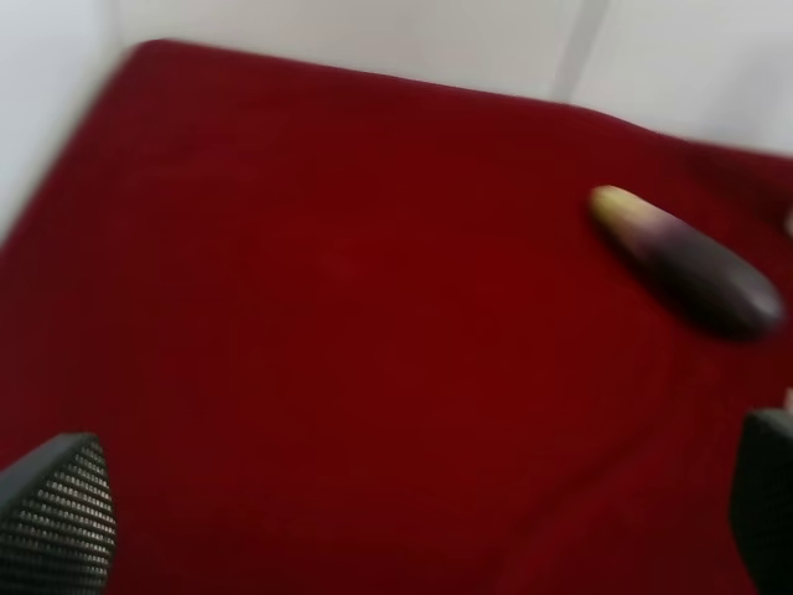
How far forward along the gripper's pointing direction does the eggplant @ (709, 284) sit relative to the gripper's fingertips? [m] 0.349
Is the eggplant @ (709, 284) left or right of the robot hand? right
